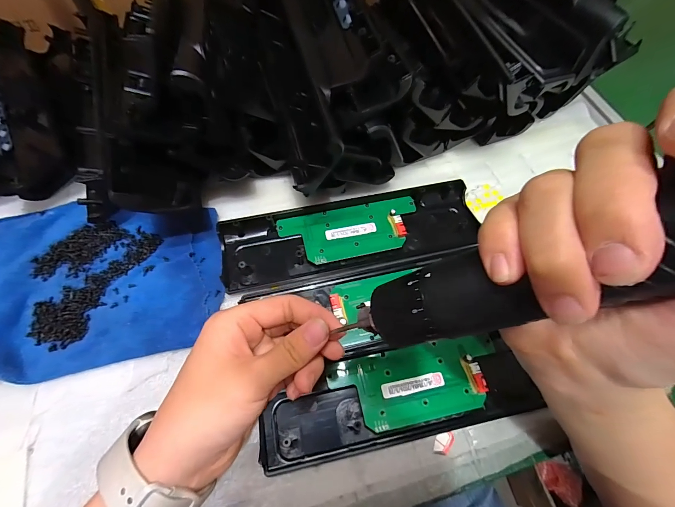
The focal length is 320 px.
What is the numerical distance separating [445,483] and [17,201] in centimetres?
47.3

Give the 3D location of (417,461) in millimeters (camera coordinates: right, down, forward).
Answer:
(60, 154, 237)

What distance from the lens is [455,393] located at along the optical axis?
245 millimetres

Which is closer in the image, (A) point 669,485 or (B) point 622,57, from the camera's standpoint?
(A) point 669,485

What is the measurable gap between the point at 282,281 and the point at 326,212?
81 mm

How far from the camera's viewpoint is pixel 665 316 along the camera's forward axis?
100 mm

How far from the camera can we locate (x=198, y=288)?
0.282 meters

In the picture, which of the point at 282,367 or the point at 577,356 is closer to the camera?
the point at 577,356

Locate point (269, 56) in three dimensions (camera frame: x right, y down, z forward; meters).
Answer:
(-0.074, -0.216, 0.350)

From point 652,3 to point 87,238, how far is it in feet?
4.699

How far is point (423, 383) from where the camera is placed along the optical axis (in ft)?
0.814

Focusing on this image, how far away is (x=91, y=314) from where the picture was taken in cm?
27.2

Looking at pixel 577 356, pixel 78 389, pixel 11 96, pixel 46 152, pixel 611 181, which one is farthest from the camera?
pixel 11 96

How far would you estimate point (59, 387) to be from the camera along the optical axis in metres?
0.251

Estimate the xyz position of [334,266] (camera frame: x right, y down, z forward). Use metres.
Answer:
(-0.003, 0.013, 0.301)

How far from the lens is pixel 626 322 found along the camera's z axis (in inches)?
4.25

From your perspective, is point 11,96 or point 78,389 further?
point 11,96

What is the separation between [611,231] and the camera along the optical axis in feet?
0.289

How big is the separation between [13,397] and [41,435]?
0.039 metres

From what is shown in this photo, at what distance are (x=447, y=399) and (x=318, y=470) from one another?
0.109m

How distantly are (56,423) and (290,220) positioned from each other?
24.1cm

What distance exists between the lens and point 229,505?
0.221m

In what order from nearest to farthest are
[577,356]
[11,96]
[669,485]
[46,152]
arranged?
[577,356] → [669,485] → [46,152] → [11,96]
